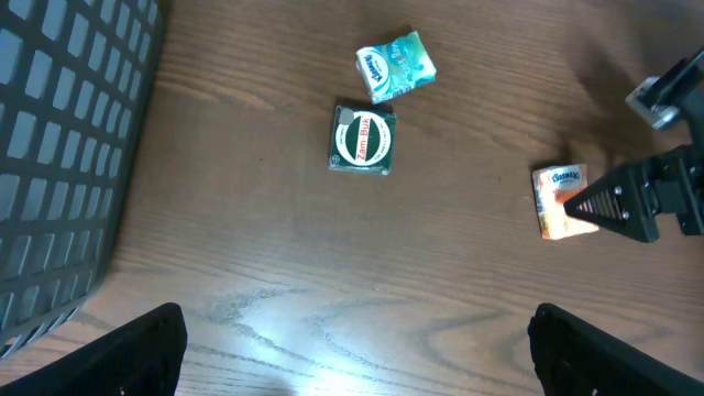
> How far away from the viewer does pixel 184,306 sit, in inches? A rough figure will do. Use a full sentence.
The distance from the camera to pixel 184,306 is 14 in.
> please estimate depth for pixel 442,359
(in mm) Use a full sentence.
Measured from the camera, pixel 442,359 is 377 mm away.
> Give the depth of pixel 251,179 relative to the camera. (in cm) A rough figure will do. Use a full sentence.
The estimated depth of pixel 251,179 from the camera is 37 cm.
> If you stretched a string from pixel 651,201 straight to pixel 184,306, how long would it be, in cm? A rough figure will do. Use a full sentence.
A straight line from pixel 651,201 to pixel 184,306 would be 42 cm long.
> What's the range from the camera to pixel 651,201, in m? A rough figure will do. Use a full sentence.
Pixel 651,201 has a depth from the camera of 0.27 m.
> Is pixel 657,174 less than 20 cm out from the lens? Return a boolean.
false
